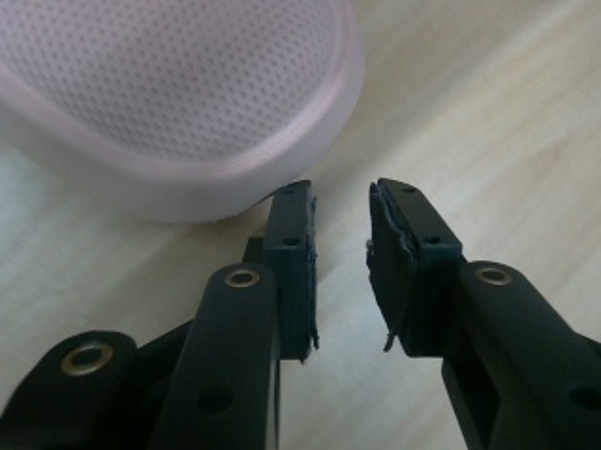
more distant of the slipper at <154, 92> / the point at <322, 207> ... the point at <322, 207>
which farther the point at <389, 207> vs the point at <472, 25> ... the point at <472, 25>
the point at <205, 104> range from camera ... 4 in
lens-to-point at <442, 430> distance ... 5 in
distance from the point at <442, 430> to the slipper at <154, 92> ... 5 in
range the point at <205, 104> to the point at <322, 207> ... 2 in
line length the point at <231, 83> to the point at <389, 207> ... 2 in
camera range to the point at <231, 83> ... 4 in
